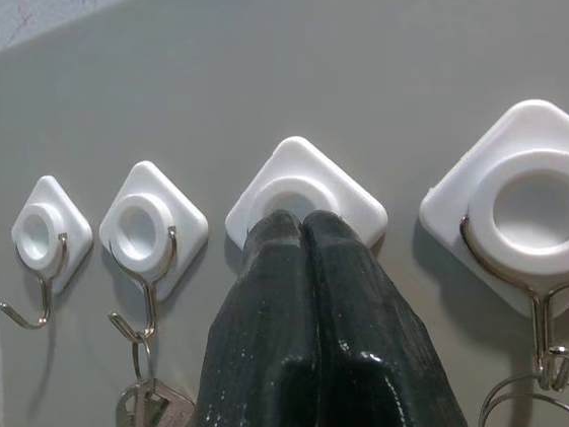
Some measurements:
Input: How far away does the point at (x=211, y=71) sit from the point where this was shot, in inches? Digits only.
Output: 6
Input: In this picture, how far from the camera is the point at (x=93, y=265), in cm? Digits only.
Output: 18
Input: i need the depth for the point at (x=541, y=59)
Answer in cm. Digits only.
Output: 10
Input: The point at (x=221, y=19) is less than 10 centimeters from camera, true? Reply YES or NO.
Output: NO
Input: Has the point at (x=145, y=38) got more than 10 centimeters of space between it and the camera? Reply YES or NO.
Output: YES
